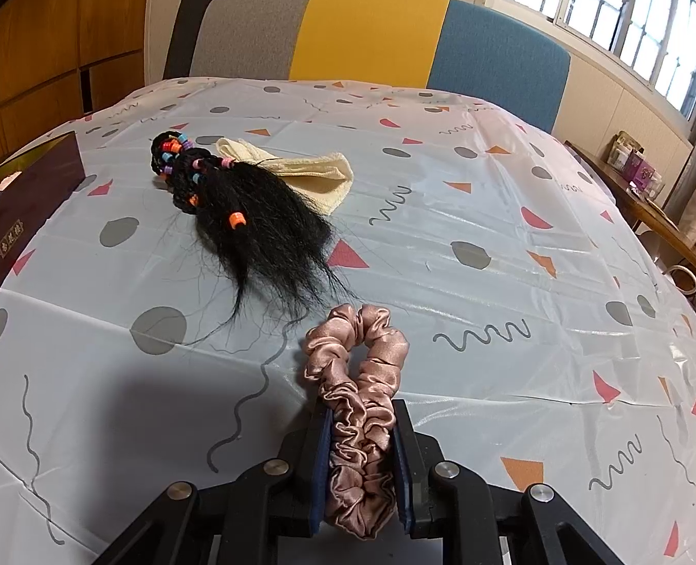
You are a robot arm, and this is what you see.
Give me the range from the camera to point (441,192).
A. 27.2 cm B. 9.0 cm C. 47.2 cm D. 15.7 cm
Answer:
A
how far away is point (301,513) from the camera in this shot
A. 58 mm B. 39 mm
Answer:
A
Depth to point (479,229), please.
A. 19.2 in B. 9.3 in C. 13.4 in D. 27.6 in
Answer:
B
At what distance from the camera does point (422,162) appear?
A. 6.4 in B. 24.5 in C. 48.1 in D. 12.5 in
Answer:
D
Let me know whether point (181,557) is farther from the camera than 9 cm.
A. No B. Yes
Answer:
A
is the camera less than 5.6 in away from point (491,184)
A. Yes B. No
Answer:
B
